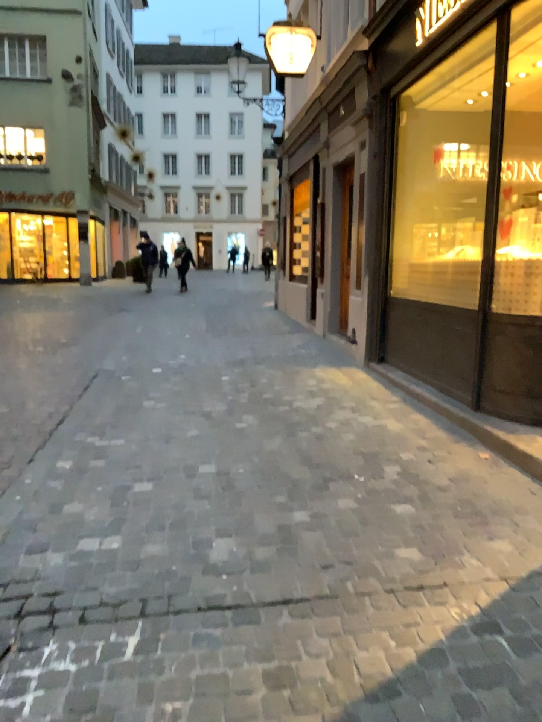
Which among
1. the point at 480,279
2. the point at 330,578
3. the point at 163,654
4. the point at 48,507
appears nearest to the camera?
the point at 163,654

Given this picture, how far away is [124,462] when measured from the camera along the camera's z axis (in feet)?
11.9

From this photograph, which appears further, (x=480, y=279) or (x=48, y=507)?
(x=480, y=279)

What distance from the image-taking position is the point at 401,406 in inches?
193

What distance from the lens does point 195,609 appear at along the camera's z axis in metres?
2.12

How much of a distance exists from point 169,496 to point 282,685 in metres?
1.51

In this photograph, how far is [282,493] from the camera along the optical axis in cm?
314

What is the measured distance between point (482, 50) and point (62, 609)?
4490 millimetres

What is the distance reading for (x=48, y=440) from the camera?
4.08 meters

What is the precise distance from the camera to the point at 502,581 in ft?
7.48

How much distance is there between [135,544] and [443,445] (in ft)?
6.96

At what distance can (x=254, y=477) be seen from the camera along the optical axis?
3.38 meters

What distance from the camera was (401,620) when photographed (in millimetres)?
2043

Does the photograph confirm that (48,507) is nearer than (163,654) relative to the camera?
No

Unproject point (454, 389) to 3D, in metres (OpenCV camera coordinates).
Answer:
(1.40, 0.27, 4.59)

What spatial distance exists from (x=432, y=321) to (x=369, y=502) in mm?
2364

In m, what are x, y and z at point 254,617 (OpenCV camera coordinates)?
(-0.05, 0.91, 2.07)

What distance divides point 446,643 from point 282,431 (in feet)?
7.77

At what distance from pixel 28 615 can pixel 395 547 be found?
1443 mm

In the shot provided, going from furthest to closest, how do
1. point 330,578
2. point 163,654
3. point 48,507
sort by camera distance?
point 48,507
point 330,578
point 163,654

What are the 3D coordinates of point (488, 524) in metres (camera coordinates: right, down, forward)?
(0.99, 0.78, 2.74)

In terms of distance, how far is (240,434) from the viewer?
4148 millimetres
